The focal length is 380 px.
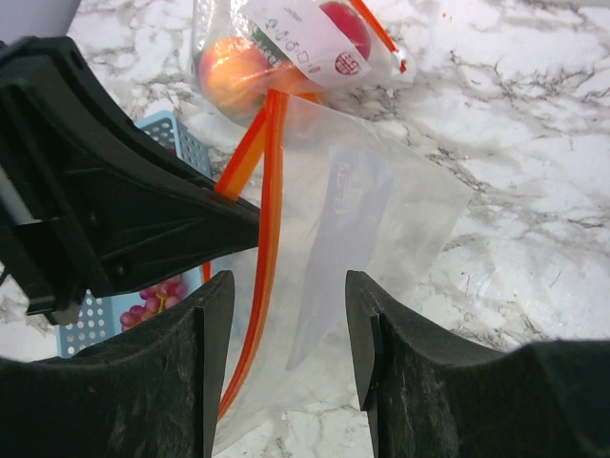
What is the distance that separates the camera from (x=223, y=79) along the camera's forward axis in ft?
1.261

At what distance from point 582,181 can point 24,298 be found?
2.545ft

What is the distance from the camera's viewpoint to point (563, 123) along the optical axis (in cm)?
39.2

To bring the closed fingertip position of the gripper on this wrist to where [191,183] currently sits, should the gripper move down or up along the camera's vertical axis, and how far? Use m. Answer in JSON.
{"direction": "up", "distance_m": 0.040}

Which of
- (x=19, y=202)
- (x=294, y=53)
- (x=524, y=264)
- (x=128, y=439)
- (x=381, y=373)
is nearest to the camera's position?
(x=128, y=439)

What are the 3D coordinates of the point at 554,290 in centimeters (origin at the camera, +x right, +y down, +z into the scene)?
(24.7, 6.0, 37.1)

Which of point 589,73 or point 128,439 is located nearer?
point 128,439

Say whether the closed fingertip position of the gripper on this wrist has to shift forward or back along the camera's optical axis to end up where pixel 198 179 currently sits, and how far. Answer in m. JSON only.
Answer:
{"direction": "forward", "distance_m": 0.028}

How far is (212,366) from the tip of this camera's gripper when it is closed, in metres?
0.050

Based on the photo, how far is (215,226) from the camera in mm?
180

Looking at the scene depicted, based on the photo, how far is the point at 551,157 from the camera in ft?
1.280

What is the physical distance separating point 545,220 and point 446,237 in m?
0.099

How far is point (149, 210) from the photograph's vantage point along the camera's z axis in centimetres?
16.4

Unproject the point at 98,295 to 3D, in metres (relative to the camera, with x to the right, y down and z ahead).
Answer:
(-0.094, 0.029, 0.168)

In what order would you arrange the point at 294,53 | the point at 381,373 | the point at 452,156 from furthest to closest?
1. the point at 452,156
2. the point at 294,53
3. the point at 381,373

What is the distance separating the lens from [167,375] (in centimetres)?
7.4

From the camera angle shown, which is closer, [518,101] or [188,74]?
[518,101]

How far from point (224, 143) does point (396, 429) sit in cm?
49.1

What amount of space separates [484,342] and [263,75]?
0.351 m

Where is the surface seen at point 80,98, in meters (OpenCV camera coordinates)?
(-0.089, -0.052, 0.146)

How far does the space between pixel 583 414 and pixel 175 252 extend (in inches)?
6.82

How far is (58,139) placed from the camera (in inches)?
5.34

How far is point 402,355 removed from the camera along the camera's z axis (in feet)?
0.221

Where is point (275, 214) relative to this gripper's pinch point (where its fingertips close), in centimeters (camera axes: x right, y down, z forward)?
(-0.7, -2.6, 1.9)

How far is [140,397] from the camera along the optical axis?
0.202 feet

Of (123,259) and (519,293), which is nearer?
(123,259)

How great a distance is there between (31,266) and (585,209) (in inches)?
17.78
